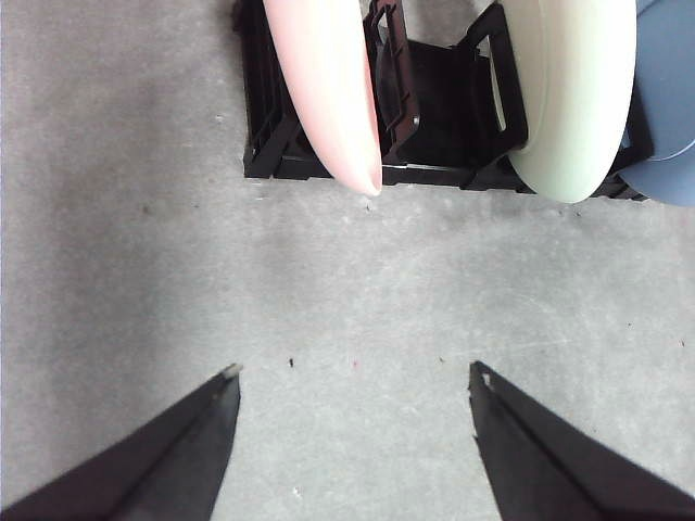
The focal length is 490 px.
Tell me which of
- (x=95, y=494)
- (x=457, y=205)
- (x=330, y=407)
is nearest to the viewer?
(x=95, y=494)

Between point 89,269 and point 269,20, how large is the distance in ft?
0.527

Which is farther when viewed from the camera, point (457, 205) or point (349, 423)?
point (457, 205)

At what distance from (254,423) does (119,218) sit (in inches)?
5.47

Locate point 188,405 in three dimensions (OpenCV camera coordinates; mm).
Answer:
(-34, 29, 101)

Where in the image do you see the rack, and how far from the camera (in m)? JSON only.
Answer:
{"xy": [434, 104], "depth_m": 0.391}

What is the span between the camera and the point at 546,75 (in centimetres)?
27.2

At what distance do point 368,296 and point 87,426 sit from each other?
0.177m

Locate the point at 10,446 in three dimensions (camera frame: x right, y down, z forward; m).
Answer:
(-0.163, 0.088, 0.233)

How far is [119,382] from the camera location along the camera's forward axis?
0.850 ft

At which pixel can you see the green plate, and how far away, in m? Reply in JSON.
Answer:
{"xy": [569, 92], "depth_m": 0.259}

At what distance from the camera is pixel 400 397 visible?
1.071 ft

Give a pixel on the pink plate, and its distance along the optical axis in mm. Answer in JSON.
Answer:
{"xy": [326, 88], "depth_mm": 215}

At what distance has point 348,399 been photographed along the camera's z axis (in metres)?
0.311

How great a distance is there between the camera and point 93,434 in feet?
0.817

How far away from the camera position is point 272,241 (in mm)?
314

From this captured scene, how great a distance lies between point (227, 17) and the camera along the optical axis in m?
0.338

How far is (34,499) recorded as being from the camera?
71 mm

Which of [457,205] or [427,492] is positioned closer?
[427,492]
